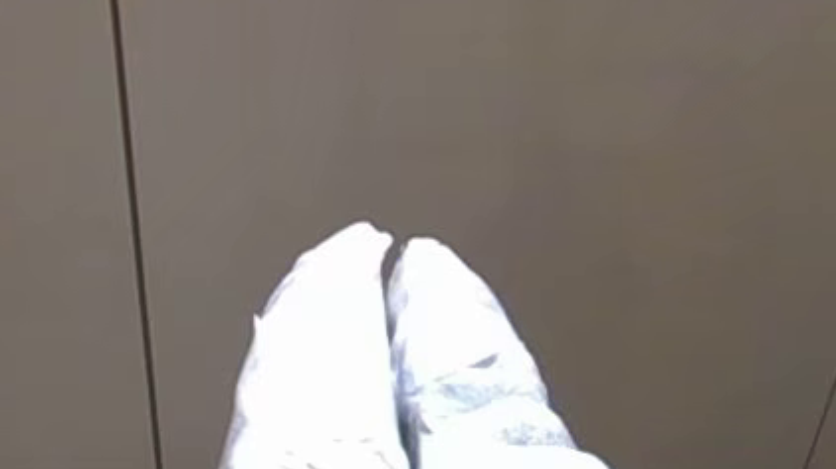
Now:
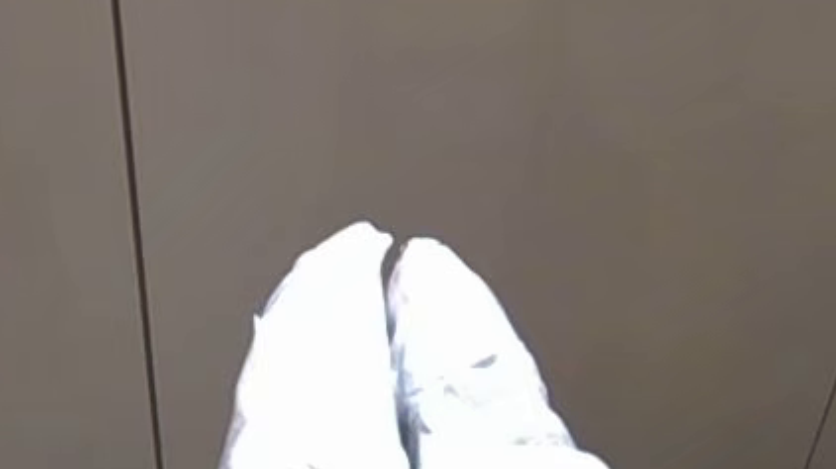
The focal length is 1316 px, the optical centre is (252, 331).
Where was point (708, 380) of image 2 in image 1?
[759, 188]
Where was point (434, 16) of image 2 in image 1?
out of view
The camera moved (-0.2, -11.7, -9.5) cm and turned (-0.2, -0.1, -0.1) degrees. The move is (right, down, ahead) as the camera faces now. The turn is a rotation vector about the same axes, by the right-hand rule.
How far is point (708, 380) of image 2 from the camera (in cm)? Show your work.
In image 1: (759, 188)
Lens distortion: small
Corrected for the turn = (759, 188) rotated by (0.2, 0.1, 0.1) degrees = (762, 184)
Shift in y = 184 − 380 = -196 px
Pixels from centre = 184 − 331 = -147 px
Depth = (focal length × move down − pixels from centre × move ahead) ÷ shift = (1316 × (-11.7) − (-147) × (-9.5)) ÷ (-196) = (-15397.2 − 1396.5) ÷ (-196) = -16793.7 ÷ (-196) = 85.7 cm
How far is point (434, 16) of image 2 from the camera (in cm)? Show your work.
In image 1: out of view, so can't triangulate
Depth by eye ≈ 70.6 cm
